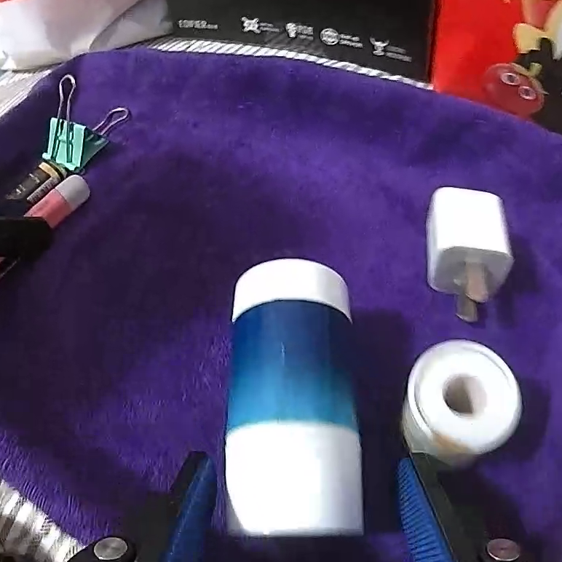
quick one: does the white tape roll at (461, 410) move right or left to get to the smooth blue-and-white cylindrical bottle?
left
Is the smooth blue-and-white cylindrical bottle too wide to be grasped by fingers that can open only to 7 cm?
no
